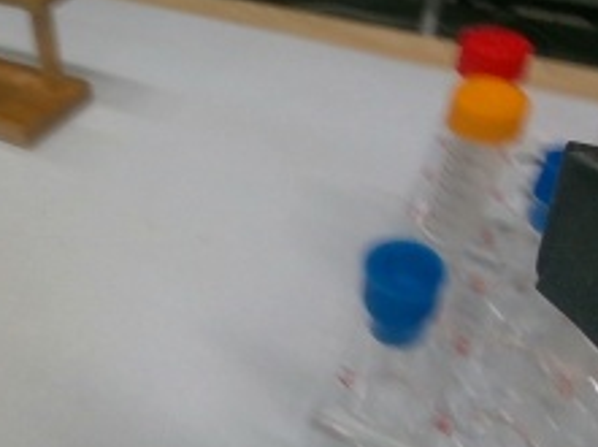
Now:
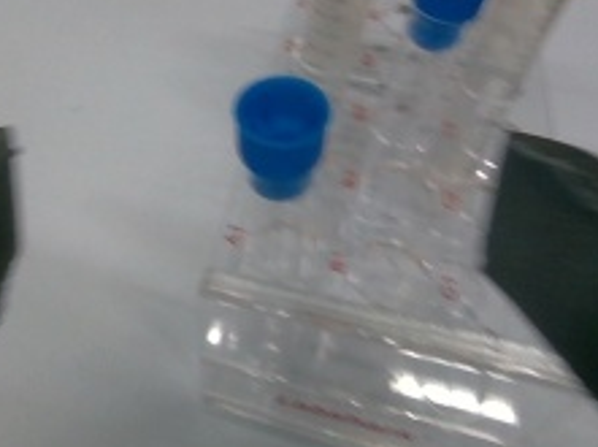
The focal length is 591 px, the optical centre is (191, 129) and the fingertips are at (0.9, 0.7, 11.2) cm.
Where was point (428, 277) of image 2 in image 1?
out of view
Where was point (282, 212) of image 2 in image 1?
[394, 363]
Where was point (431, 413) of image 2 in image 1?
out of view
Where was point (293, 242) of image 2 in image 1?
[402, 394]
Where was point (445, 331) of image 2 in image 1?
out of view
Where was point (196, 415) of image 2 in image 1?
out of view
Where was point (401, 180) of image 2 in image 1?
[515, 357]
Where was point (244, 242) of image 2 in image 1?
[355, 385]
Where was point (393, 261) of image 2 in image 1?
[501, 437]
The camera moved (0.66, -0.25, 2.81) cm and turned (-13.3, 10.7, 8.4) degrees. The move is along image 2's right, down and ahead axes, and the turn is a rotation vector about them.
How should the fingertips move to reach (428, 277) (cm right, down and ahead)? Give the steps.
Same point in image 1: out of view, so can't triangulate
Depth ~ 13.0 cm
Right of the camera = (x - centre x) * depth / focal length = (428 - 191) * 13.0 / 591 = 5.2 cm
Down from the camera = (y - centre y) * depth / focal length = (277 - 129) * 13.0 / 591 = 3.3 cm
From the fingertips = (right, down, depth) - fingertips = (5.2, 3.3, 13.0) - (0.9, 0.7, 11.2) = (4.3, 2.6, 1.8) cm
Between the fingers? no
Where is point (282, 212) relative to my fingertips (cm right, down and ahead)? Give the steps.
Same point in image 1: (394, 363)
Lens distortion: small, but there's too little parallax to triangulate reliably
Depth ~ 14.3 cm
Right of the camera = (x - centre x) * depth / focal length = (282 - 191) * 14.3 / 591 = 2.2 cm
Down from the camera = (y - centre y) * depth / focal length = (212 - 129) * 14.3 / 591 = 2.0 cm
From the fingertips = (right, down, depth) - fingertips = (2.2, 2.0, 14.3) - (0.9, 0.7, 11.2) = (1.3, 1.3, 3.1) cm
Between the fingers? no
